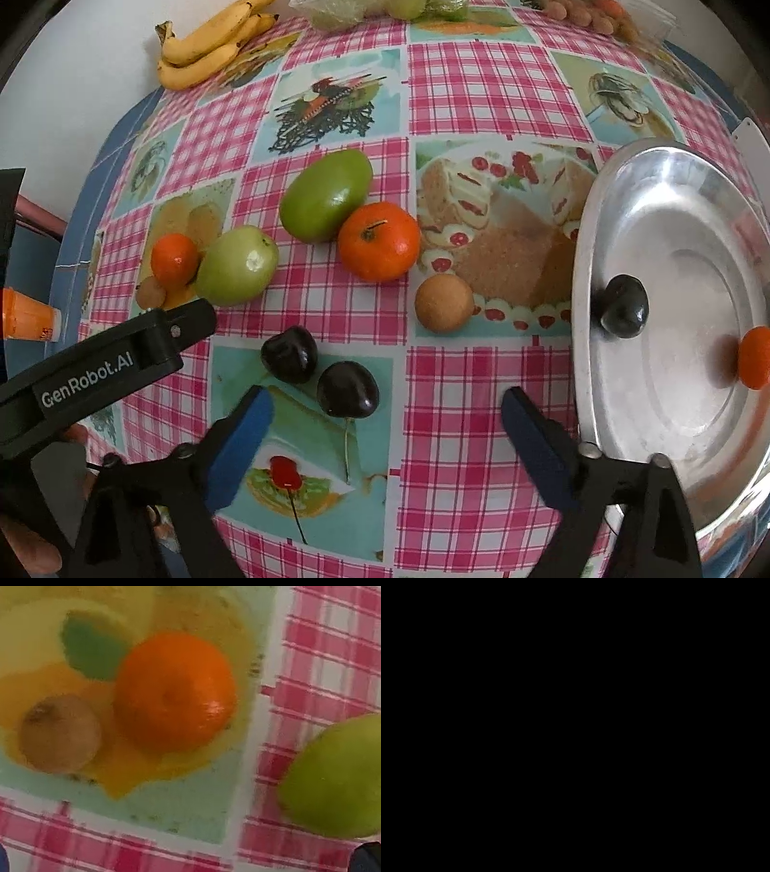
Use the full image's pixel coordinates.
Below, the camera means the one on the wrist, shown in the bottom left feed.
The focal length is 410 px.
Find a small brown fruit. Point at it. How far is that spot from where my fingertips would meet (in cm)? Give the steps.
Where the fingertips would meet: pixel (174, 827), depth: about 13.1 cm
Small brown fruit: pixel (61, 733), depth: about 11.9 cm
Forward = object depth - fingertip depth = 11.9 - 13.1 = -1.2 cm
Right of the fingertips: about -3.4 cm
Down from the fingertips: about -3.1 cm
Straight-line distance = sqrt(forward^2 + right^2 + down^2) = sqrt((-1.2)^2 + (-3.4)^2 + (-3.1)^2) = 4.8 cm
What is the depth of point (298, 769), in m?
0.12
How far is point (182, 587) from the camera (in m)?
0.15
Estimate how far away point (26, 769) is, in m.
0.14
